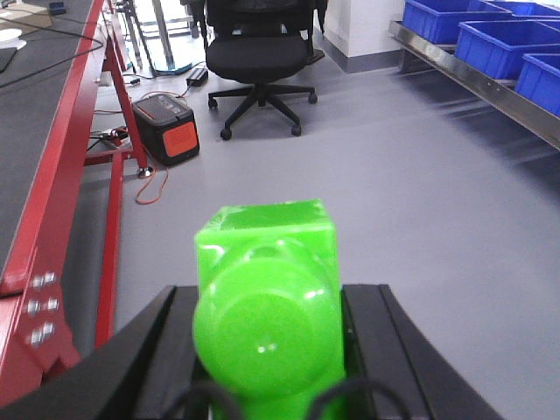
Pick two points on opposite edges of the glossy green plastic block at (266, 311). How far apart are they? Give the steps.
Real size: about 3.0 cm
Opposite edges: (194, 315), (342, 307)
Size in the image = sqrt((342 - 194)^2 + (315 - 307)^2) = 148 px
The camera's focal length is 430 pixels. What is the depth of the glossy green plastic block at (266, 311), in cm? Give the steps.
Depth = focal length * real size / size in the image = 430 * 3.0 / 148 = 8.7 cm
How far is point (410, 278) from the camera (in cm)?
152.5
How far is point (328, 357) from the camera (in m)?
0.09
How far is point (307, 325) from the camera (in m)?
0.08
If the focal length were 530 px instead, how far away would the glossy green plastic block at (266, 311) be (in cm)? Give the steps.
Depth = focal length * real size / size in the image = 530 * 3.0 / 148 = 10.7 cm
